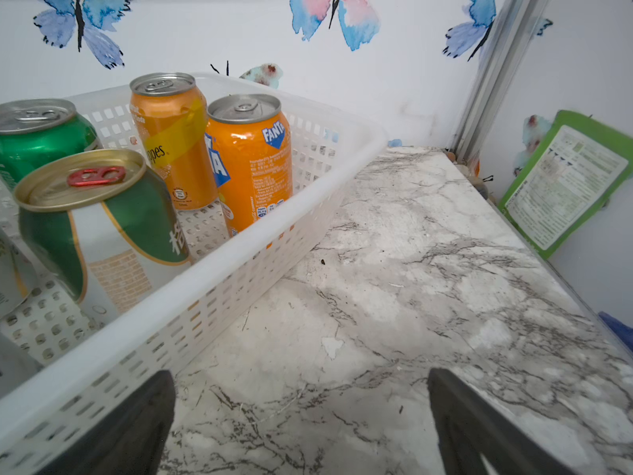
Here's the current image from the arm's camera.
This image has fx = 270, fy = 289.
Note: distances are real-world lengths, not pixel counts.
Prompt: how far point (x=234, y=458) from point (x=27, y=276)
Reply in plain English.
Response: That's roughly 8.0 in.

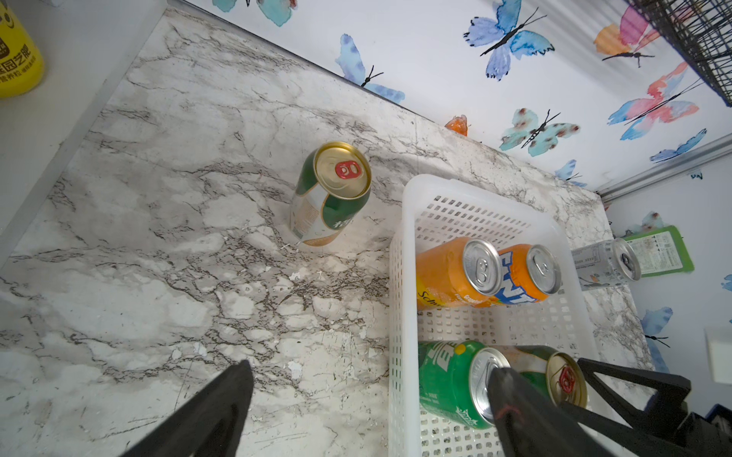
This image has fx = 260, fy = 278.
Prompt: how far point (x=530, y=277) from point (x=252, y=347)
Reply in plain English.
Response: That's roughly 11.6 in.

